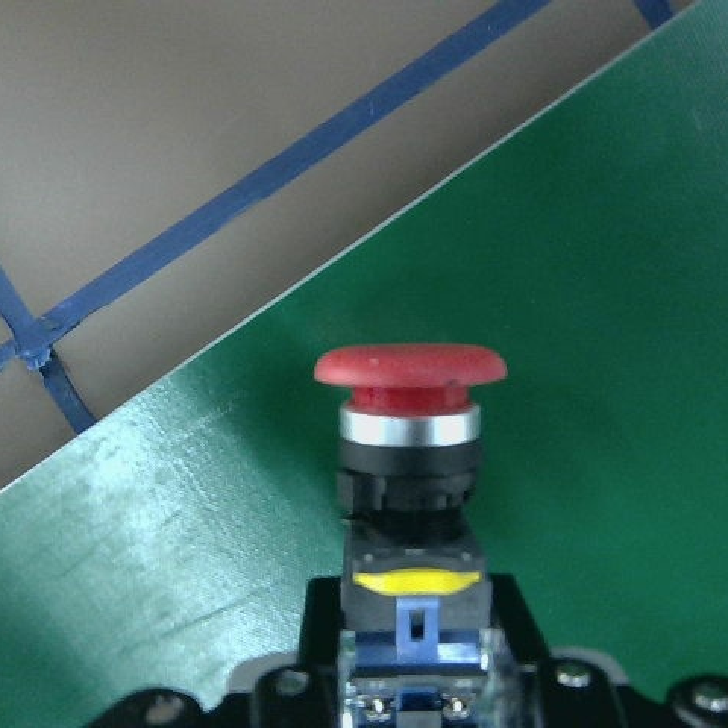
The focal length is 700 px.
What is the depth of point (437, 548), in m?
0.135
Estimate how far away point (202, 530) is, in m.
0.176
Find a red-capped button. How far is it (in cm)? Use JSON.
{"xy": [404, 379], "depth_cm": 13.9}
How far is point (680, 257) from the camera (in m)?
0.172
